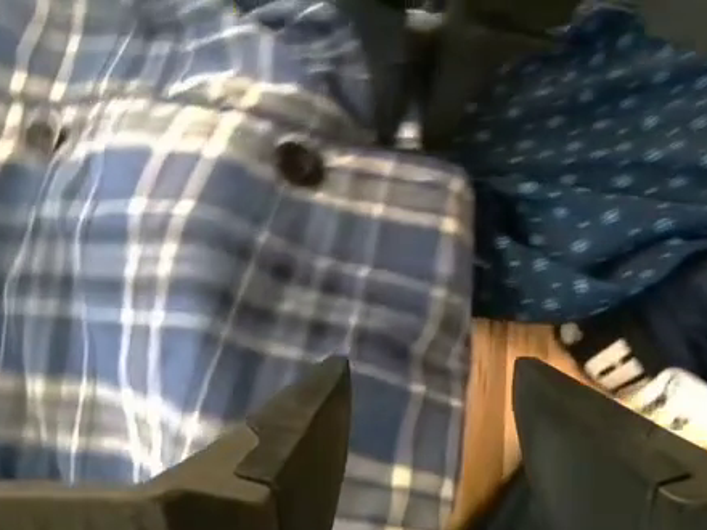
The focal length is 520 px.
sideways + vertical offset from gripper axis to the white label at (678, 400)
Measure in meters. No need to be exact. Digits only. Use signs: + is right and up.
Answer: [0.09, -0.04]
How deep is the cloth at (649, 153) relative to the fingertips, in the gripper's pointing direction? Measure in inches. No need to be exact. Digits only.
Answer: 5
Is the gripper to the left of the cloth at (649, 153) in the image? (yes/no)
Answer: yes
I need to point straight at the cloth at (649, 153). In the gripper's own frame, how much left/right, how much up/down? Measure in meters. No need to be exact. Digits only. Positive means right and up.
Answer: [0.09, 0.04]
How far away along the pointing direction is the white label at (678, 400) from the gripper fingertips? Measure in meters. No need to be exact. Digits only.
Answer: 0.07
